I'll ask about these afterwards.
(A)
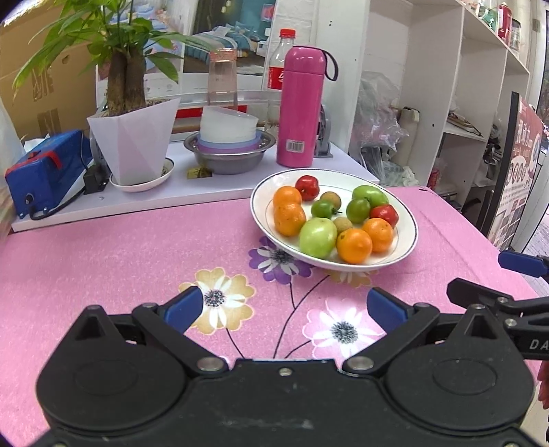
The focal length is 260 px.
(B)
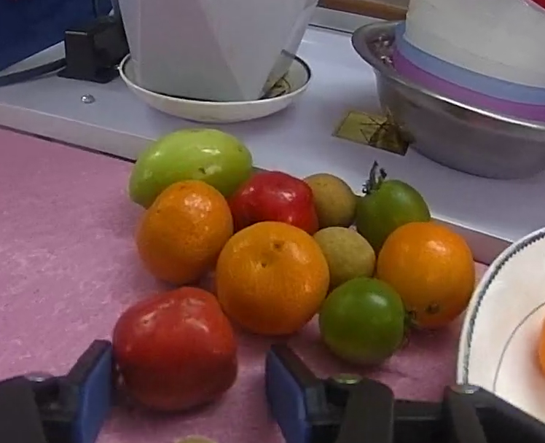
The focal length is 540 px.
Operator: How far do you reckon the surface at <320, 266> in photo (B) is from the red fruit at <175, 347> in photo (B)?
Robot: I get 5.8 centimetres.
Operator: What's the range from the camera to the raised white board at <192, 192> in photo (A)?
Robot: 33.8 centimetres, roughly.
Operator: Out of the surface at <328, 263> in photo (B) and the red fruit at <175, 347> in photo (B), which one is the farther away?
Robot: My answer is the surface at <328, 263> in photo (B).
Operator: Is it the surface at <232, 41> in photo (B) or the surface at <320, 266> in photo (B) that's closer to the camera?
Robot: The surface at <320, 266> in photo (B) is the nearer one.
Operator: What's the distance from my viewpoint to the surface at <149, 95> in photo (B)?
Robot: Close to 25.5 centimetres.
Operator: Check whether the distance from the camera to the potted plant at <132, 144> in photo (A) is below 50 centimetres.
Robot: yep
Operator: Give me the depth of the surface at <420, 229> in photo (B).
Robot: Around 19.0 centimetres.
